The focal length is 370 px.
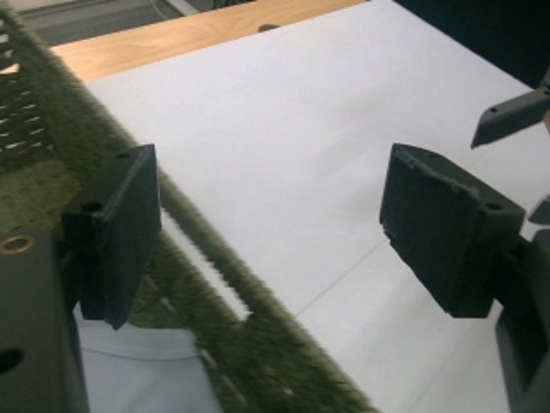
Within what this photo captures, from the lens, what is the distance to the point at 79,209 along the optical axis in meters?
0.07

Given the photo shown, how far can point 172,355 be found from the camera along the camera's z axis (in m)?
0.19

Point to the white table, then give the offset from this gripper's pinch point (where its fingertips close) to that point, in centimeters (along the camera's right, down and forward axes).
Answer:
[296,147], offset (2.4, -5.5, 27.0)

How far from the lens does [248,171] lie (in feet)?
1.12

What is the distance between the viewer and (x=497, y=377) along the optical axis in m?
0.28

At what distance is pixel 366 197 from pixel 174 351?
235mm

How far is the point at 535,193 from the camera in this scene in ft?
1.40

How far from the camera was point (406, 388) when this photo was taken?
0.26m

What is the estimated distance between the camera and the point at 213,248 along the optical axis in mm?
151

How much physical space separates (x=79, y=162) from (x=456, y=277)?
0.807 ft

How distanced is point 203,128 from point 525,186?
0.36m

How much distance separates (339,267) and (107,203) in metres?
0.25

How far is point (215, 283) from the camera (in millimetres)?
269

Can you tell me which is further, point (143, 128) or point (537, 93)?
point (143, 128)

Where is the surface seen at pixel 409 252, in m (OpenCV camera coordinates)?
(0.036, 0.012, 0.103)

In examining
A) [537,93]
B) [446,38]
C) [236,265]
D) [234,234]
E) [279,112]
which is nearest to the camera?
[236,265]

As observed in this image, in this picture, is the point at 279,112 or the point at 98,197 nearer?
the point at 98,197

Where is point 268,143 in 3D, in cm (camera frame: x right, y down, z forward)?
(-0.7, -6.2, 37.0)
